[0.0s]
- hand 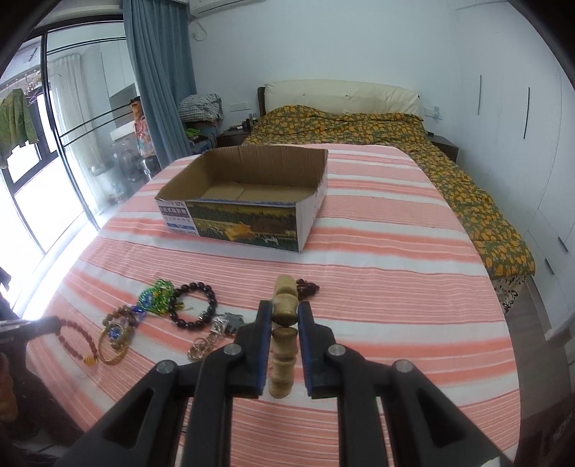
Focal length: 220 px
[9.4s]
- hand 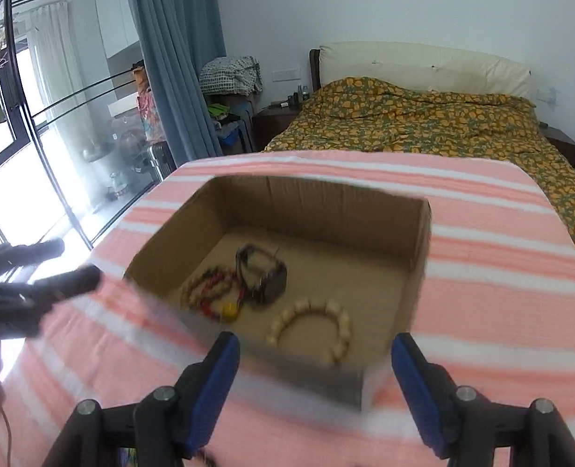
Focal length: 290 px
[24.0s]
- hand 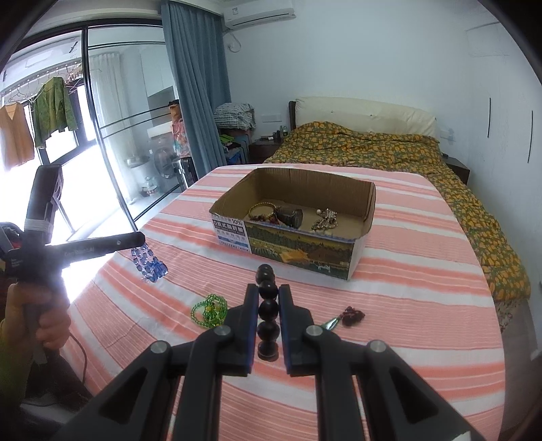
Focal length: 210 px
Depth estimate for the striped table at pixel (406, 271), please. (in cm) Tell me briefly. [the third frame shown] 30.8 cm, roughly.
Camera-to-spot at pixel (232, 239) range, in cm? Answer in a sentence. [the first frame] Its depth is about 35.9 cm.
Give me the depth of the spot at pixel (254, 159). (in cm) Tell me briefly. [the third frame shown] 251.1 cm from the camera.
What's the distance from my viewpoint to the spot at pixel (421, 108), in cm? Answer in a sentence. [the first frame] The spot at pixel (421, 108) sits about 176.1 cm away.
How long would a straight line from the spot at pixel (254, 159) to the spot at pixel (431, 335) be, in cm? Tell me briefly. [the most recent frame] Around 258.1 cm.
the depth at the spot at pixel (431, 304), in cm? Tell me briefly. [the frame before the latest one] About 27.7 cm.
